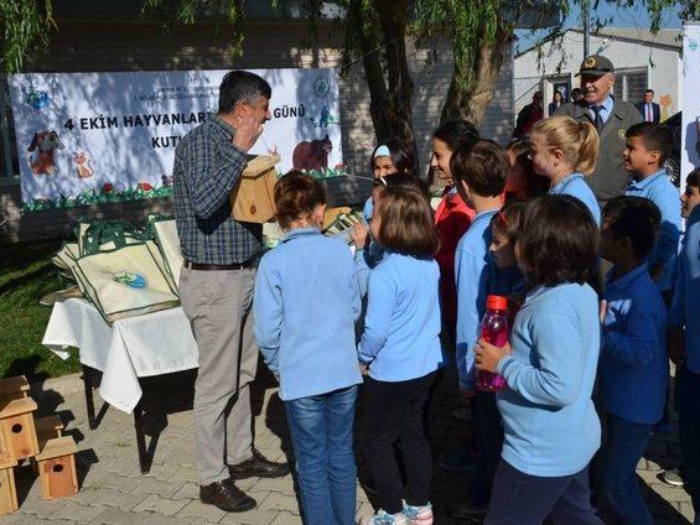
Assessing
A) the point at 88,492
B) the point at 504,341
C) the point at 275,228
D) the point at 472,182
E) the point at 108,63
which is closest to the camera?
the point at 504,341

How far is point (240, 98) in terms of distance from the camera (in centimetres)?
382

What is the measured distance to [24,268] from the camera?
1034 centimetres

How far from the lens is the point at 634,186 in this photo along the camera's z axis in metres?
4.36

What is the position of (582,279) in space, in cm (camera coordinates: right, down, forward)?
(74, 5, 257)

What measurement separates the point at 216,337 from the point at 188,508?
90cm

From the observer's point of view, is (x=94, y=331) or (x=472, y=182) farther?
(x=94, y=331)

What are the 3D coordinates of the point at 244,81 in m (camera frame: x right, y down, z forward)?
(-0.50, -0.86, 3.81)

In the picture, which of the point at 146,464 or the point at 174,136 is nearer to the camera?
the point at 146,464

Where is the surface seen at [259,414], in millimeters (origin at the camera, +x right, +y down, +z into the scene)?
(-603, 1012, 5336)

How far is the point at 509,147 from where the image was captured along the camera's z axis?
416cm

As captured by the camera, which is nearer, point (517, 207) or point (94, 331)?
point (517, 207)

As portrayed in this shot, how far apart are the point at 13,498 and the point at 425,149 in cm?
1295

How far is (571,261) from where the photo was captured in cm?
253

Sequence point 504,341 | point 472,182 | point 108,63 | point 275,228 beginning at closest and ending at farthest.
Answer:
point 504,341, point 472,182, point 275,228, point 108,63

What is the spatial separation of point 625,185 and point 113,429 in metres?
3.61

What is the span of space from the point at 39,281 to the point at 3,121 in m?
3.82

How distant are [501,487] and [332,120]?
4.63m

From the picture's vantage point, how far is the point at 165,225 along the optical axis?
15.9 feet

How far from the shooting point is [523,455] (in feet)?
8.48

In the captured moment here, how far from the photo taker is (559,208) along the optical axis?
2550 mm

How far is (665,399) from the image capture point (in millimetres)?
3230

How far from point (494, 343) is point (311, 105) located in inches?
169
